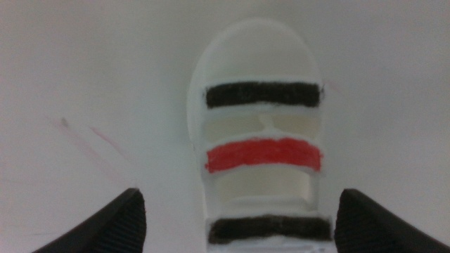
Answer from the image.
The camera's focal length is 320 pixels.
Along the tool axis, the half-hidden shoe at (256,133) sits beyond the tool tip by 14 mm.
The arm's lateral step to align the jaws with the half-hidden shoe at (256,133) is 6 mm right.
Seen from the hand camera, aiming at the half-hidden shoe at (256,133) calls for a shift up.
